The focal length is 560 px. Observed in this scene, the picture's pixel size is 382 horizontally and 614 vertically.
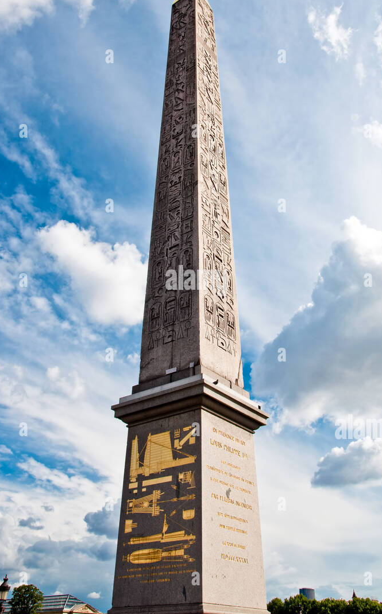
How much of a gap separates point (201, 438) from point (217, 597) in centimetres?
179

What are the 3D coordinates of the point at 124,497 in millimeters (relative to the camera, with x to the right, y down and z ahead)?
(-882, 2530, 7444)

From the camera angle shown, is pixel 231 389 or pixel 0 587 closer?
pixel 231 389

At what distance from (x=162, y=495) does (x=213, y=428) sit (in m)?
1.07

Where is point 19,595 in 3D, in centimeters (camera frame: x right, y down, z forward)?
(-2194, 3696, 7194)

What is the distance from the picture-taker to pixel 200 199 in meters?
9.85

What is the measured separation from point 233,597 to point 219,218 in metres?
6.25

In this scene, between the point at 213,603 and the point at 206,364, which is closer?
the point at 213,603

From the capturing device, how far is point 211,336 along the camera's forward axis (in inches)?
336

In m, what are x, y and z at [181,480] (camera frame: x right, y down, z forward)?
(-0.11, 2.14, 6.93)

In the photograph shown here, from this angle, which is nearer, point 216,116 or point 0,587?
point 216,116

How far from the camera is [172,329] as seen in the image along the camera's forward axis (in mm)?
8698

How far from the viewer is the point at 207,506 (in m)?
6.64

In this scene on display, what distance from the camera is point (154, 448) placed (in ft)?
24.6

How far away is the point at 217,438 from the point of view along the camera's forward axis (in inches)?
292

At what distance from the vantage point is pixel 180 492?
685 cm

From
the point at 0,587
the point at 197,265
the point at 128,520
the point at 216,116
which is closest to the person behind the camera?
the point at 128,520

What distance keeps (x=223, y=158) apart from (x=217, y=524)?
24.4 feet

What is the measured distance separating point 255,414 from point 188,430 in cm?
139

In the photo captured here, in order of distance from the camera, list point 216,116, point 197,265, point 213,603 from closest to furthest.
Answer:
point 213,603 < point 197,265 < point 216,116

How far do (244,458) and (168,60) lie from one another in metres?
9.46

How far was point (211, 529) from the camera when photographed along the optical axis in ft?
21.5

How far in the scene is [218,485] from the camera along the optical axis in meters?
7.01
